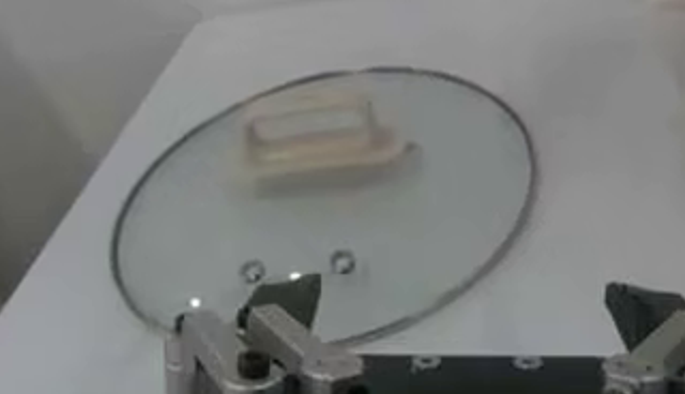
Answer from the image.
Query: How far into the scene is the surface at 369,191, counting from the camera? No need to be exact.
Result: About 18in
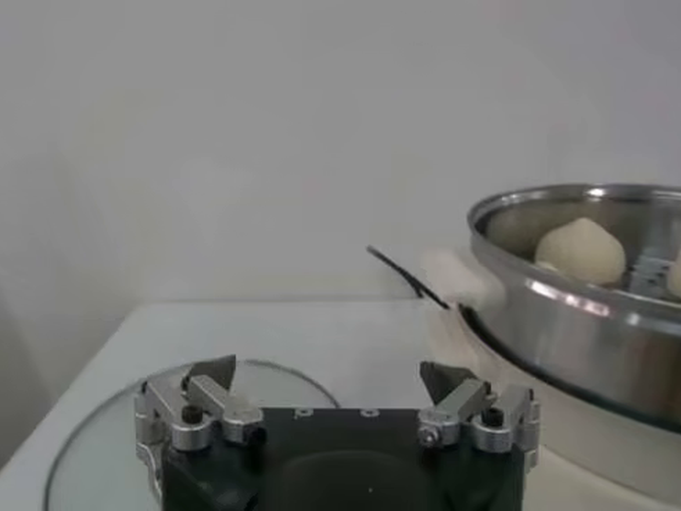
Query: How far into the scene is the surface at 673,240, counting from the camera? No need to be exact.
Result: About 18in
